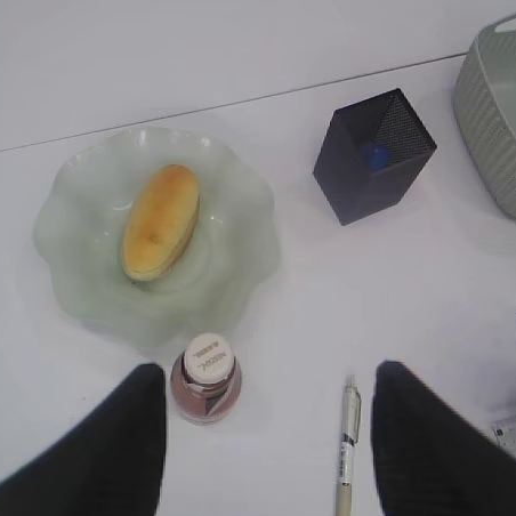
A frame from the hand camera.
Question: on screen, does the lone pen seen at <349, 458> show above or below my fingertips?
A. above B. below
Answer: B.

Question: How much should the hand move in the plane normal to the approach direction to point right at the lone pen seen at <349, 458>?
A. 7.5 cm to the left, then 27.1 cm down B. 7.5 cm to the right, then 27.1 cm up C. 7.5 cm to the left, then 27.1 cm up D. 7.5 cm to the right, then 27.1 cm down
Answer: D.

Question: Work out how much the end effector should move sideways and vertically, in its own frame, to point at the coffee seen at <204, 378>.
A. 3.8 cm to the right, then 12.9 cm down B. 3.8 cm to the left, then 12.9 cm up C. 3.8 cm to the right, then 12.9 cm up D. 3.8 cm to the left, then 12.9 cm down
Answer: D.

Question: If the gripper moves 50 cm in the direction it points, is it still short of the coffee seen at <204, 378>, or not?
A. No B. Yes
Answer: A.

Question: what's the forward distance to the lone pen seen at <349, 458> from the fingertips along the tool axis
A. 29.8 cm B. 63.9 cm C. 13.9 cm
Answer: A.

